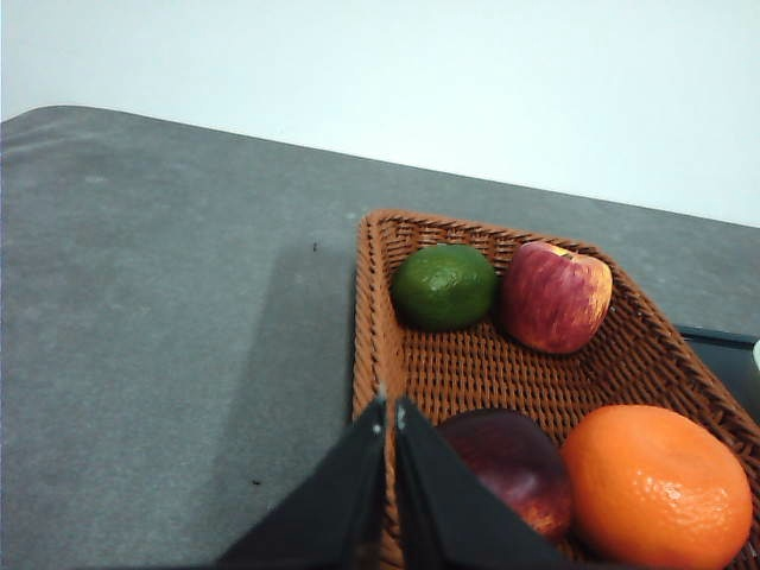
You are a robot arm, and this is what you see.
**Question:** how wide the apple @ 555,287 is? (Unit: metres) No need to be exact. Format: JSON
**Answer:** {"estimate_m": 0.07}

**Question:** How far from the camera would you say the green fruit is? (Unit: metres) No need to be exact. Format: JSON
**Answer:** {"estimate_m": 0.34}

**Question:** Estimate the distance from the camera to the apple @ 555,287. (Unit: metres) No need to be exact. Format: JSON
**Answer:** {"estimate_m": 0.34}

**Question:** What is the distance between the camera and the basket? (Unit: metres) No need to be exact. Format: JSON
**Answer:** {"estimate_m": 0.33}

